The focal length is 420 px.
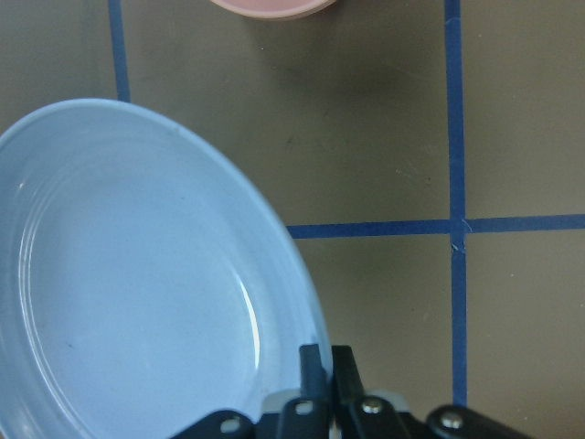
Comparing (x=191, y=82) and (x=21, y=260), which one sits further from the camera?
(x=191, y=82)

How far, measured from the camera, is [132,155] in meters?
0.14

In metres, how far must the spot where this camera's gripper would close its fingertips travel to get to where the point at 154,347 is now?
0.07

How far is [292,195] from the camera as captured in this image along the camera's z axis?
0.31 m

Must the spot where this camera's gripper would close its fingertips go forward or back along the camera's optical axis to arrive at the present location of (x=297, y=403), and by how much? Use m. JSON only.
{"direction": "back", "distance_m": 0.044}

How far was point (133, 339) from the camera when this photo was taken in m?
0.17

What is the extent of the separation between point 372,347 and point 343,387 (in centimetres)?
19.5

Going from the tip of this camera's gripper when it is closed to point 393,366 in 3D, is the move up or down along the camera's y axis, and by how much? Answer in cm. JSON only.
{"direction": "down", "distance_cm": 5.1}

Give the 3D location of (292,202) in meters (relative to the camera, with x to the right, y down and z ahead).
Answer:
(-0.004, -0.010, 0.309)

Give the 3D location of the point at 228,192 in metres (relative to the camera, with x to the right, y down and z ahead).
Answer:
(-0.022, -0.008, 0.136)

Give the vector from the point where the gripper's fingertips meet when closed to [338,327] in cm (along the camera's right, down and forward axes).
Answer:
(1.9, 2.3, 15.5)

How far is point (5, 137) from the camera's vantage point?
0.14 metres

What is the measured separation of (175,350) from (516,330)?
0.24m

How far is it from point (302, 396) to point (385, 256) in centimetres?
19.0

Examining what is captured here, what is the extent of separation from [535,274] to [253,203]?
0.24 meters

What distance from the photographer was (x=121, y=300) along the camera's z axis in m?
0.17

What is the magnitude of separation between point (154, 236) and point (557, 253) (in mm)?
262

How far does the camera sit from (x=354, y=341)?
314 mm

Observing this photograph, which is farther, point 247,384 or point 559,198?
point 559,198

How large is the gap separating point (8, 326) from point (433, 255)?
0.25 meters

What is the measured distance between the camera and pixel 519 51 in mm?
272

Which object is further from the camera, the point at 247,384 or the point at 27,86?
the point at 27,86

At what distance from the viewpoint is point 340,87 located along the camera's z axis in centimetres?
29.3

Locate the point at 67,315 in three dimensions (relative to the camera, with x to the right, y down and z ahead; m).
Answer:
(-0.098, 0.042, 0.178)

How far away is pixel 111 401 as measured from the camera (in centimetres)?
17.5

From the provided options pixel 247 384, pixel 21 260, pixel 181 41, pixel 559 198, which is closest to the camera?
pixel 247 384

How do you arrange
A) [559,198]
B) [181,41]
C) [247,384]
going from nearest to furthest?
1. [247,384]
2. [559,198]
3. [181,41]
